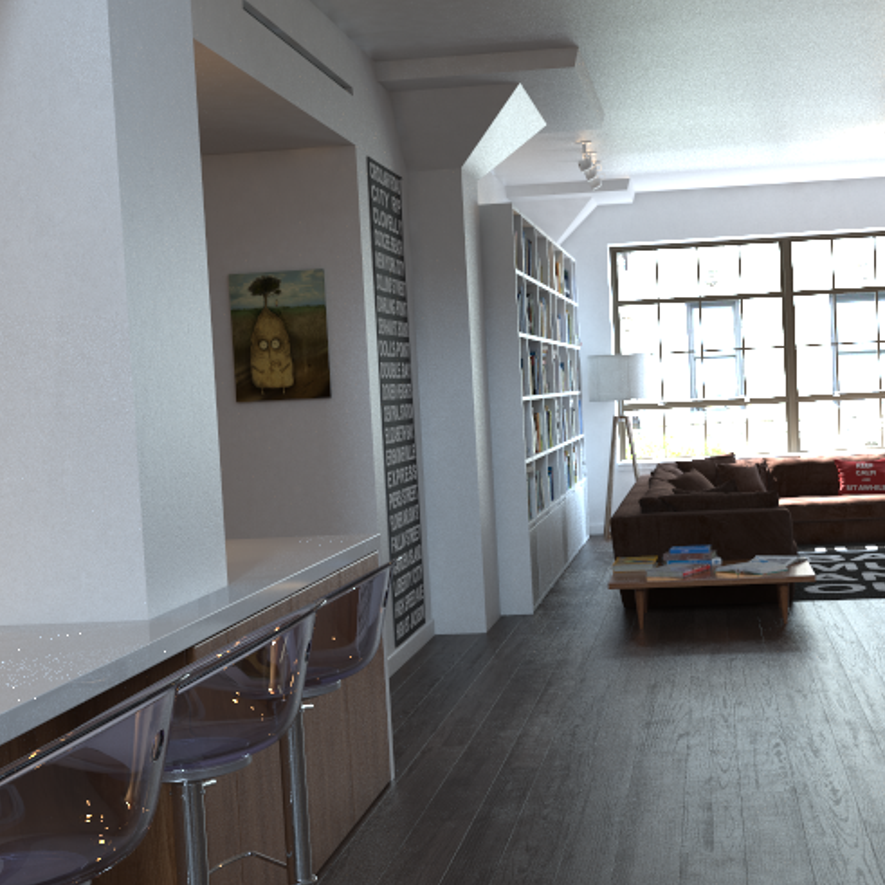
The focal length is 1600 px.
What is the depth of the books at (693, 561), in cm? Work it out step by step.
Edges: (664, 561), (721, 560)
Physical size ≈ 32.8 cm
Apparent size = √((721 - 664)² + (561 - 560)²) = 57 px
Depth = focal length × physical size / apparent size = 1600 × 32.8 / 57 = 920.7 cm
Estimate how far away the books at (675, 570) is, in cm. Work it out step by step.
Edges: (646, 572), (712, 568)
Physical size ≈ 36.9 cm
Apparent size = √((712 - 646)² + (572 - 568)²) = 66 px
Depth = focal length × physical size / apparent size = 1600 × 36.9 / 66 = 894.5 cm
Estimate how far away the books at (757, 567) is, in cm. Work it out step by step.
Edges: (719, 566), (787, 566)
Physical size ≈ 37.3 cm
Apparent size = 787 - 719 = 68 px
Depth = focal length × physical size / apparent size = 1600 × 37.3 / 68 = 877.6 cm
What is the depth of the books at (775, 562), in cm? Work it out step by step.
Edges: (751, 562), (805, 561)
Physical size ≈ 30.5 cm
Apparent size = √((805 - 751)² + (562 - 561)²) = 54 px
Depth = focal length × physical size / apparent size = 1600 × 30.5 / 54 = 903.7 cm
